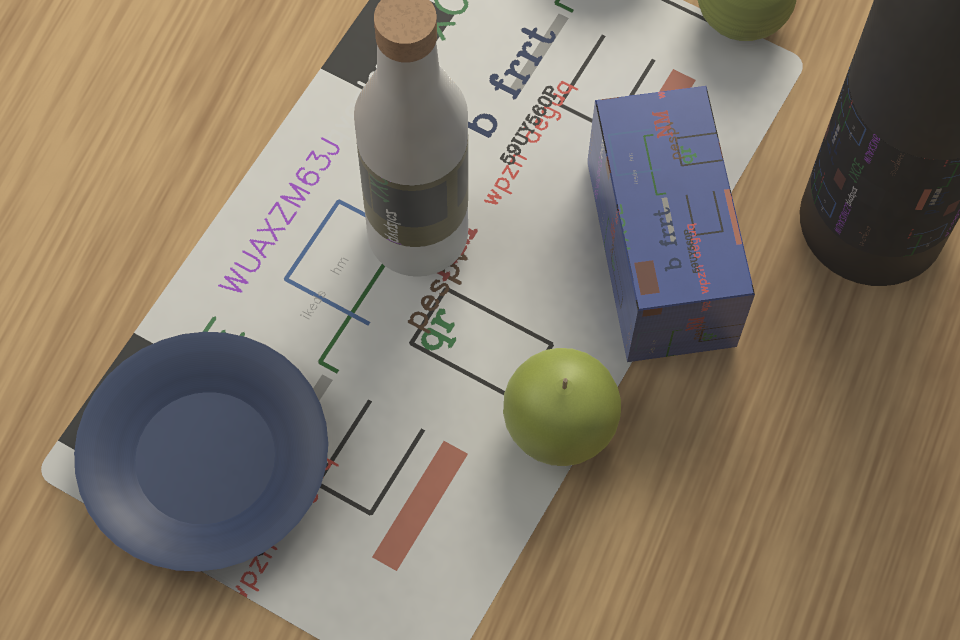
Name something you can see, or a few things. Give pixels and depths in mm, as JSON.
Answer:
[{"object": "box", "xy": [668, 224], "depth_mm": 1007}]

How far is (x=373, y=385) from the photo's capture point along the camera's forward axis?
104.9 centimetres

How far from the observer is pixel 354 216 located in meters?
1.092

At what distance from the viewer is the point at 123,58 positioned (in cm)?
113.5

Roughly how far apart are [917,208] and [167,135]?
0.448 metres

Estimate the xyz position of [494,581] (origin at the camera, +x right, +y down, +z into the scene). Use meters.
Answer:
(0.008, 0.143, 1.003)

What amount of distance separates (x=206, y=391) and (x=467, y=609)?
0.195 meters

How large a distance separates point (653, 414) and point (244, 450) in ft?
0.763

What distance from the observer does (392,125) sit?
3.058 feet

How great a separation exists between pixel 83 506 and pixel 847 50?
1.769 ft

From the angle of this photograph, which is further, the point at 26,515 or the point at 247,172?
the point at 247,172

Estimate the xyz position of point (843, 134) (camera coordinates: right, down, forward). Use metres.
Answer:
(0.193, -0.099, 0.974)

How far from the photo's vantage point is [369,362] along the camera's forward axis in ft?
3.458

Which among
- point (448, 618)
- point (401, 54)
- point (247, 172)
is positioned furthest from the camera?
point (247, 172)

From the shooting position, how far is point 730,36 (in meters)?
1.120

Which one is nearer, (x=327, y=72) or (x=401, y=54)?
(x=401, y=54)

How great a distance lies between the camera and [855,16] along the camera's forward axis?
45.28 inches

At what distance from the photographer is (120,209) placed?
43.05 inches
